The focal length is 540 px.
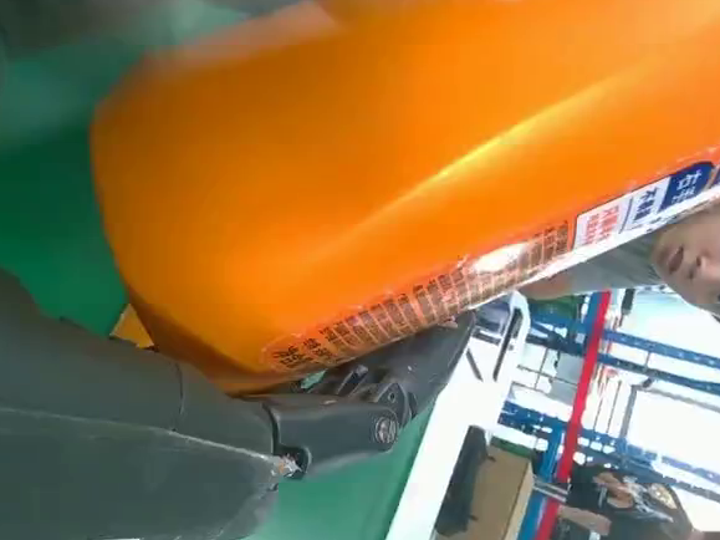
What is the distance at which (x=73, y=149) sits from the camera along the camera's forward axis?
242 mm

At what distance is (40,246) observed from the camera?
0.782ft

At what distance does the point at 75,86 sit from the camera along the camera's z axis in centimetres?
23.5

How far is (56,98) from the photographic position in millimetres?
230
